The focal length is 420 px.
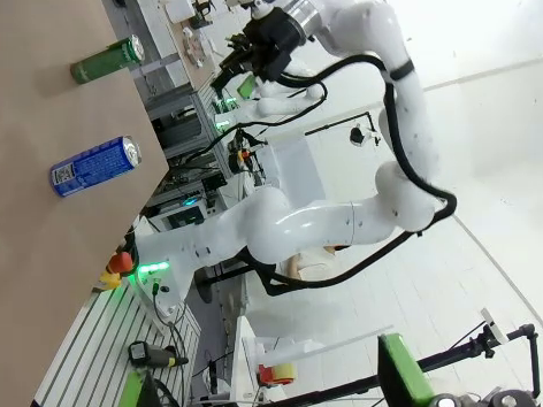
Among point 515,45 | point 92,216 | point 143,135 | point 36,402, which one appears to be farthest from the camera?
point 515,45

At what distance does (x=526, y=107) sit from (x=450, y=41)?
4.245 feet

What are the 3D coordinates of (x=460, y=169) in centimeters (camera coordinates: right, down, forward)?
(226.6, -42.3, 464.9)

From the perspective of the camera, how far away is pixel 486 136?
175.50 inches

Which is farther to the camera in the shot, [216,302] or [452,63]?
[452,63]

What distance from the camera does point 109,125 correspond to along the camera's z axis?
3.074ft

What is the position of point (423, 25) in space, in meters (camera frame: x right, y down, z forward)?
(1.616, -1.874, 3.936)

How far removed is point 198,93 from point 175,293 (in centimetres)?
161.3

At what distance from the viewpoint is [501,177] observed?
4475 millimetres

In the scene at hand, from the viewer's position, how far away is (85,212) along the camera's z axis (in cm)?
70.1

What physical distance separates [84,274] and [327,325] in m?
3.118

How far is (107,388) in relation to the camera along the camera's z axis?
753 mm

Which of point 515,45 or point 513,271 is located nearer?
point 513,271

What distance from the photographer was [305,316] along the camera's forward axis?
3.691 meters

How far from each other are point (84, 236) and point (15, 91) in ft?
0.897

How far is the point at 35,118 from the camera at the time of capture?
0.595m

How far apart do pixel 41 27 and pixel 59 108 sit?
0.574 ft

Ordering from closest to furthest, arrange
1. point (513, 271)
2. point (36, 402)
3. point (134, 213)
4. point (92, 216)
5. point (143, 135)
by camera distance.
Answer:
point (36, 402)
point (92, 216)
point (134, 213)
point (143, 135)
point (513, 271)

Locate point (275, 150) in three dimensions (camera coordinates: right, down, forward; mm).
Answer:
(29, -357, 2766)

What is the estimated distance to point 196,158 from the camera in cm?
258.4

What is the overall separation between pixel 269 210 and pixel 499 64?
14.342 ft

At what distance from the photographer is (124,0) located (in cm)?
387.2

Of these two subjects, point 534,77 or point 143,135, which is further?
point 534,77
